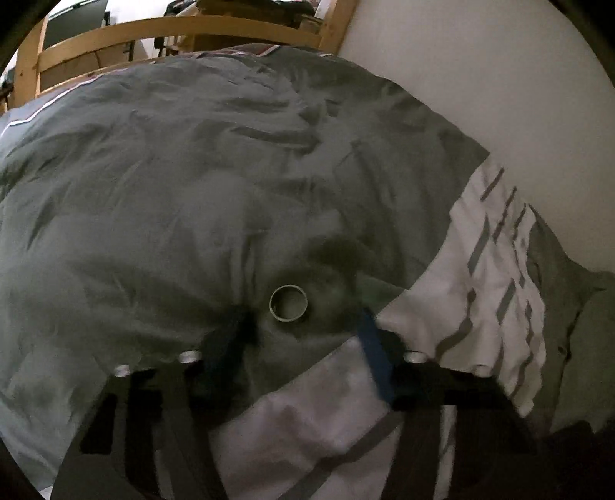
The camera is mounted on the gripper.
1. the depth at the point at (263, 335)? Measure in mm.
100 millimeters
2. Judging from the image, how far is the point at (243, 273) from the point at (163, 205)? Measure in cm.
7.2 centimeters
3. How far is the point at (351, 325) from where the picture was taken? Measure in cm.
11.6 centimeters
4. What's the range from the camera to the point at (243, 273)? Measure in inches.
4.4 inches
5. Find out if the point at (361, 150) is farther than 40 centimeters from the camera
No
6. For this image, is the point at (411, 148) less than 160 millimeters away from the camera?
No
